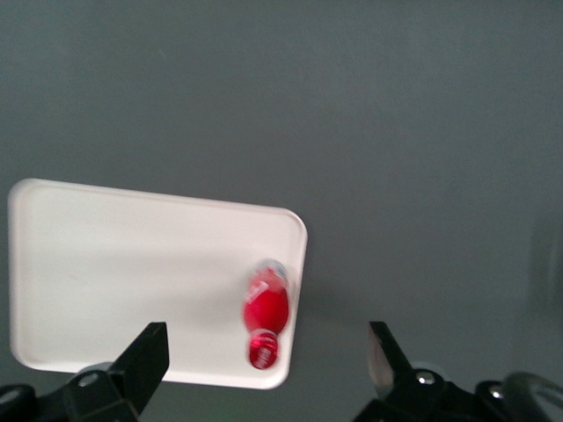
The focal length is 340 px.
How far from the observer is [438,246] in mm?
467

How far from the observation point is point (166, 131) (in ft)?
1.35

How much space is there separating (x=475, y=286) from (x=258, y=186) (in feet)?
1.12

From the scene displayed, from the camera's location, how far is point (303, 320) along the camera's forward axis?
474 mm

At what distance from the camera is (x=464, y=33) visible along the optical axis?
41.6cm

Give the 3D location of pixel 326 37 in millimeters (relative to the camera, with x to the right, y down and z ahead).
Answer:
(50, -210, 406)

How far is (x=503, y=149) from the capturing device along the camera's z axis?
1.467 feet

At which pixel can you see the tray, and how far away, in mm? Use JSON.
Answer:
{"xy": [132, 264], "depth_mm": 440}

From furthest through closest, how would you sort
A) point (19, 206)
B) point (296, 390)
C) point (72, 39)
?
point (296, 390), point (19, 206), point (72, 39)

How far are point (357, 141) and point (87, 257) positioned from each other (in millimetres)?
377

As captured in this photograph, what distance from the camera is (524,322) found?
1.640 feet

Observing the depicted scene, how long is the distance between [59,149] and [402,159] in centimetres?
42.8

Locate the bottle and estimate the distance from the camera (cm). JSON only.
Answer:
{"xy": [267, 305], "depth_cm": 35.8}

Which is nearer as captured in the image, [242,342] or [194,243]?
[194,243]

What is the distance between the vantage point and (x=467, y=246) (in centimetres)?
47.1

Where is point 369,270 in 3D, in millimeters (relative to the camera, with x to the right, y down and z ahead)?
(116, 81, 467)

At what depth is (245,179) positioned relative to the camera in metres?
0.43

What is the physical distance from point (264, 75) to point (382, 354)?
14.57 inches
